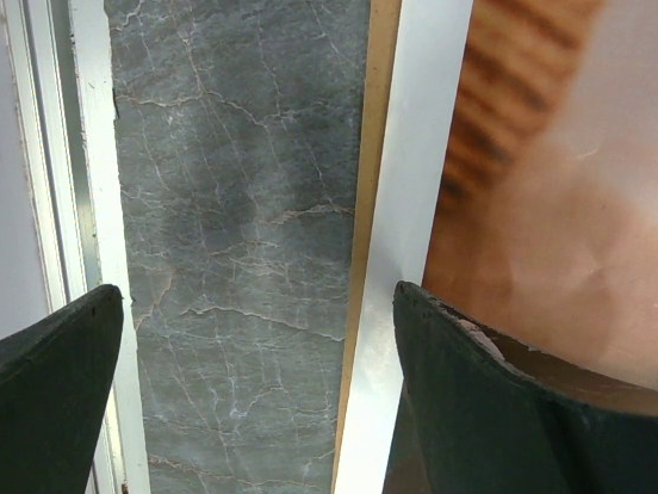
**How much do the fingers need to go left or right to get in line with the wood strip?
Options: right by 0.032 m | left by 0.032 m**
right by 0.032 m

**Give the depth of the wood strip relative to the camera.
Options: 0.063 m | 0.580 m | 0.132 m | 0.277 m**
0.132 m

